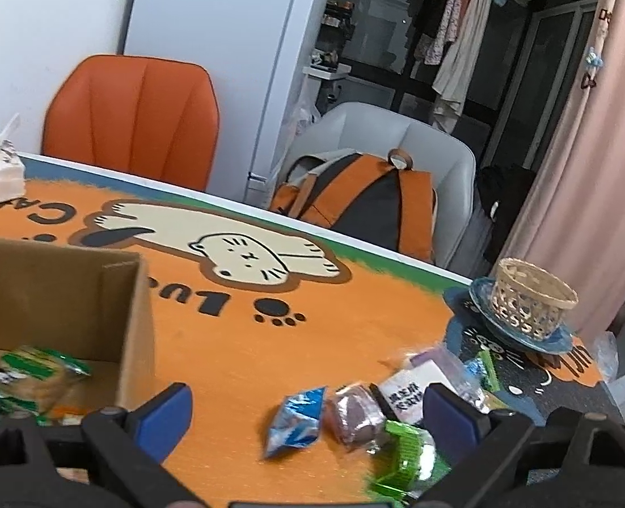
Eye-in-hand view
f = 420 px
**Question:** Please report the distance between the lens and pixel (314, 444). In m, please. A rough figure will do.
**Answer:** 0.28 metres.

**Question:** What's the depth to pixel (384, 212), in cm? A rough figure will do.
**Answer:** Somewhere near 87 centimetres.

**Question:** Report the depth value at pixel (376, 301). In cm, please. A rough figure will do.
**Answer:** 49 centimetres, roughly.

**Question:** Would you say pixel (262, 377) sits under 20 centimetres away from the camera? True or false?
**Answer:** false

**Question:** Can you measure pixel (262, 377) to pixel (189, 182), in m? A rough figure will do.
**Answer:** Somewhere around 0.85 metres.

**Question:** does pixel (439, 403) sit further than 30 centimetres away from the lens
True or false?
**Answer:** false

